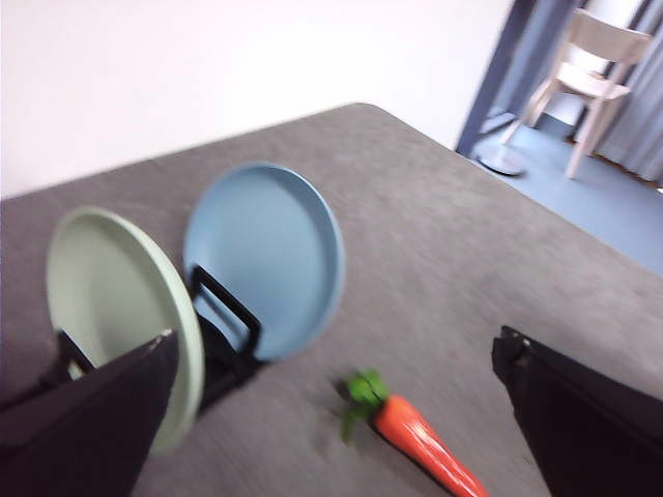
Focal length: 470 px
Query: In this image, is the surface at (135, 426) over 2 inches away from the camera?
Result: yes
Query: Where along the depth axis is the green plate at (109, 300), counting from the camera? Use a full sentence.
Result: Along the camera's viewing axis, the green plate at (109, 300) is 17.0 inches out.
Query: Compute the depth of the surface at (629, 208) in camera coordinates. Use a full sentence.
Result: In this image, the depth of the surface at (629, 208) is roughly 112.1 inches.
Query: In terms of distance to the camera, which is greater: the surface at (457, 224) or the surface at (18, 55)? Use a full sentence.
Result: Comparing the surface at (18, 55) and the surface at (457, 224), the more distant object is the surface at (457, 224).
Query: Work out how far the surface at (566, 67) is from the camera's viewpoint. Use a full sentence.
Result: Looking through the camera, the surface at (566, 67) is about 117.0 inches away.
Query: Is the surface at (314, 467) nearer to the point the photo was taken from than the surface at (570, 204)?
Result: yes
